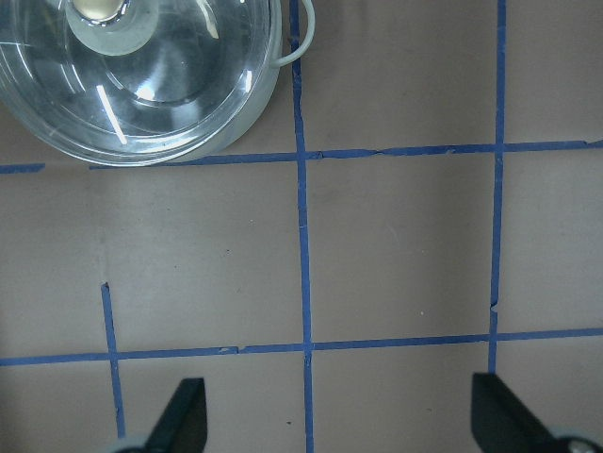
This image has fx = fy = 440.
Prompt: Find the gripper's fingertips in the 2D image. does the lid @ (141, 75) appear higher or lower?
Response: higher

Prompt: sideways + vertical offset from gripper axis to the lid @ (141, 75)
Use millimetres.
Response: left by 174 millimetres and up by 177 millimetres

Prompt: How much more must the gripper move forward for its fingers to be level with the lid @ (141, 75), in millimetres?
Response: 297 millimetres

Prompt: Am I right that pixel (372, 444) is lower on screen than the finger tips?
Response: yes

